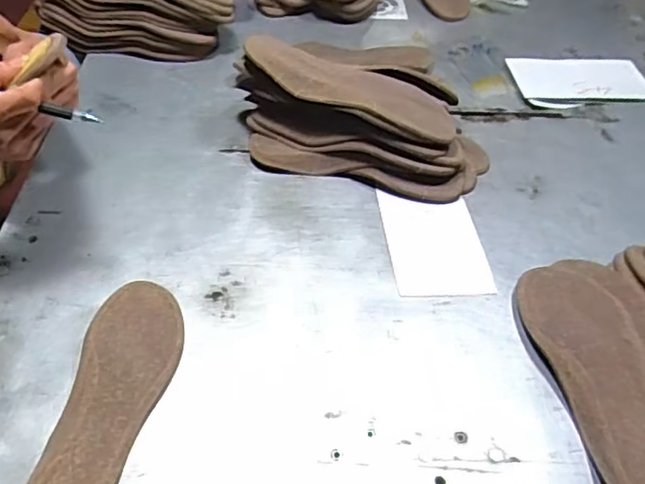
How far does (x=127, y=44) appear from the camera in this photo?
2.846 feet

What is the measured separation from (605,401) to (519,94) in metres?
0.479

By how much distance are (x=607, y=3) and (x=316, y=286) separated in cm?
79.4

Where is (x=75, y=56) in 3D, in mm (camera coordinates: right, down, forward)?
(-373, -281, 869)

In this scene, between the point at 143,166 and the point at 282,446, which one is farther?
the point at 143,166

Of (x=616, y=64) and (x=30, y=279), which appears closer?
(x=30, y=279)

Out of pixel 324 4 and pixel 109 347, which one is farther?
pixel 324 4

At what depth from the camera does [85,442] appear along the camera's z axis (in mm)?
461

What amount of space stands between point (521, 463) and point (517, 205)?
12.66 inches

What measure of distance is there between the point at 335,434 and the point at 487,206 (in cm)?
34.9

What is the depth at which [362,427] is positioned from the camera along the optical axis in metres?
0.507

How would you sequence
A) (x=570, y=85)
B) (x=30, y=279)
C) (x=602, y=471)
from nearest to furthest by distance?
(x=602, y=471)
(x=30, y=279)
(x=570, y=85)

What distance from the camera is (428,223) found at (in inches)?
26.67

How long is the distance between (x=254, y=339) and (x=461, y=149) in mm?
346

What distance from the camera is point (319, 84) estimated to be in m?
0.666

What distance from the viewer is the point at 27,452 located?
46.8cm

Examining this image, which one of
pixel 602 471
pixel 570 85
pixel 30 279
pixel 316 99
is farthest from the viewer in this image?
pixel 570 85

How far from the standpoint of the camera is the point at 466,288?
61.4cm

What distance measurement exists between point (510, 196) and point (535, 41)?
14.46 inches

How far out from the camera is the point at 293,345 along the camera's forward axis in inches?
21.72

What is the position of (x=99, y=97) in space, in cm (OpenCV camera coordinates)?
(-31.3, -20.3, 80.9)

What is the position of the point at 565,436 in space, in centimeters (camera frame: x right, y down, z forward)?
(20.7, 16.7, 51.6)

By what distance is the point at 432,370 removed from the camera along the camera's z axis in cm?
55.1
